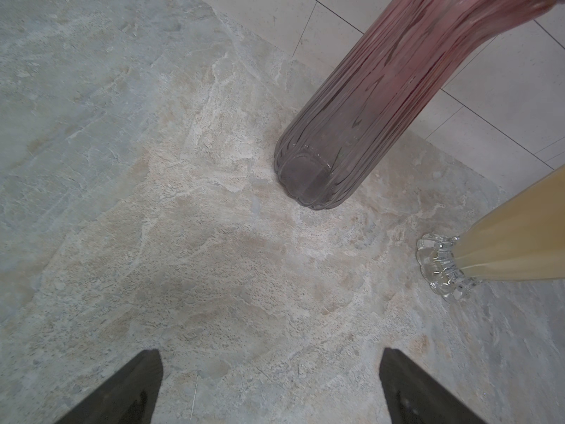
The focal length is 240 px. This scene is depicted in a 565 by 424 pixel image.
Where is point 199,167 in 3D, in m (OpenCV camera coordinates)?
(-0.084, -0.041, 0.235)

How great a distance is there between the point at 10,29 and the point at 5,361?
0.889ft

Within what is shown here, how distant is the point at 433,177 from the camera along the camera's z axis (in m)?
0.434

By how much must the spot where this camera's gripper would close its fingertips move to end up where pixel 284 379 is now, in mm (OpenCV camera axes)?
(5, 70, 89)

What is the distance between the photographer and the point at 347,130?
8.12 inches

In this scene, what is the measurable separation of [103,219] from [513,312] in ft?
1.718

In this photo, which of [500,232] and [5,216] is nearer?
[5,216]

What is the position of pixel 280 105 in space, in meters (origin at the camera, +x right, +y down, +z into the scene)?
(-0.004, -0.139, 0.336)

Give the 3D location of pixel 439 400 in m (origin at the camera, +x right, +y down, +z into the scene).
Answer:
(0.043, 0.048, 0.065)

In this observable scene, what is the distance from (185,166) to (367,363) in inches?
9.69

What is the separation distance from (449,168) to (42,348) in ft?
1.986

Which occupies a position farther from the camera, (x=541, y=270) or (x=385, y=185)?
(x=385, y=185)

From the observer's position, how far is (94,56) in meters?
0.241

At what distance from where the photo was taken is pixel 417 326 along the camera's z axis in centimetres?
26.5

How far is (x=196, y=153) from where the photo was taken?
0.241 metres

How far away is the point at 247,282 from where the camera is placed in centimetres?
20.4

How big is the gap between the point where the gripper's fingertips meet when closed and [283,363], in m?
0.112

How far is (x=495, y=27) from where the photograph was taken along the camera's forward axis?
139 millimetres

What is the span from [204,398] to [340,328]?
5.07 inches

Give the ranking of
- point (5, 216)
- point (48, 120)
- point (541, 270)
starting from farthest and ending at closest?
point (541, 270)
point (48, 120)
point (5, 216)

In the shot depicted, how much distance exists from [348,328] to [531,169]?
2.000ft

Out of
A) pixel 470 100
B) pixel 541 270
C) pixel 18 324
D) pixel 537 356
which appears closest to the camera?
pixel 18 324

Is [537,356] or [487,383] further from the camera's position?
[537,356]

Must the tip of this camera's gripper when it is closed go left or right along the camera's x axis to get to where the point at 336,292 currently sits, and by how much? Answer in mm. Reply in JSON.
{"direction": "right", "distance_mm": 58}

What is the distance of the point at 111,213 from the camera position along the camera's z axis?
0.597 ft

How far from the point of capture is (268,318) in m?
0.199

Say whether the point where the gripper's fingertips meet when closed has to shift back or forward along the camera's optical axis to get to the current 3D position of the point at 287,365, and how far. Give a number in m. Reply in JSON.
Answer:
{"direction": "forward", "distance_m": 0.095}
